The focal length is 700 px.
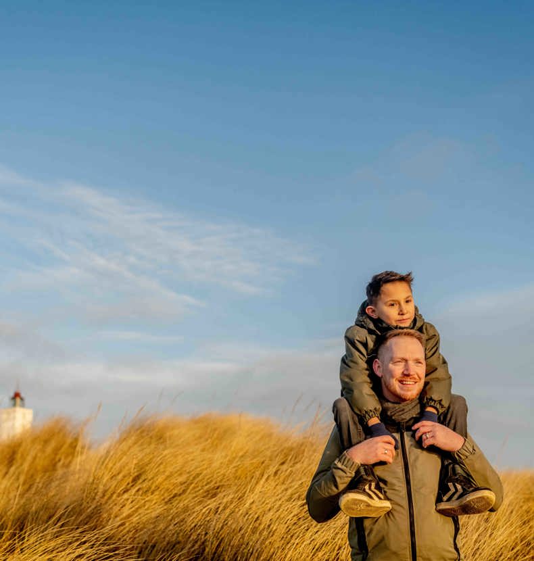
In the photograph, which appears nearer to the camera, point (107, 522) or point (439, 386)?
point (439, 386)

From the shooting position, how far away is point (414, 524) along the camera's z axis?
113 inches

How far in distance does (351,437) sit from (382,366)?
341 millimetres

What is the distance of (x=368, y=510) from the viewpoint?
2834 mm

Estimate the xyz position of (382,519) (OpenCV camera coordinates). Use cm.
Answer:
(48, 99, 290)

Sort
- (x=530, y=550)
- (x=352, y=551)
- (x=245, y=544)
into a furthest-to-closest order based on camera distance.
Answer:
(x=530, y=550) > (x=245, y=544) > (x=352, y=551)

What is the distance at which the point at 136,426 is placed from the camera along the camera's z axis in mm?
9594

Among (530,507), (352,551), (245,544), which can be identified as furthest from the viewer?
(530,507)

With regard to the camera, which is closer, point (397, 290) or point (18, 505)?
point (397, 290)

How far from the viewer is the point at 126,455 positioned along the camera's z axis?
7254mm

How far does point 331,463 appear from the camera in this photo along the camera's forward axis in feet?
10.3

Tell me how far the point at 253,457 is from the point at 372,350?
15.7 ft

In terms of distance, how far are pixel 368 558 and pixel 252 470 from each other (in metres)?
4.60

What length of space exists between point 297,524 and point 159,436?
439 centimetres

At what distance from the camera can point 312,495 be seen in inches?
123

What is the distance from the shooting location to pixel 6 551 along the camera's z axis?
16.9 ft

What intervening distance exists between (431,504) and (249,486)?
3613 mm

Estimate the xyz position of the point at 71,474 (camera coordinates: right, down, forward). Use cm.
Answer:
(-204, 204, 737)

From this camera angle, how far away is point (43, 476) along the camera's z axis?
28.6 ft

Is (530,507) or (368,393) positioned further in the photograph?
(530,507)

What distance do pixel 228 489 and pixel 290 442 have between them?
2054 mm

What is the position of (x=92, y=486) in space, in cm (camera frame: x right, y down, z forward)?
(-161, 191, 652)

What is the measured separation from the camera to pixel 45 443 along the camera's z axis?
10250mm
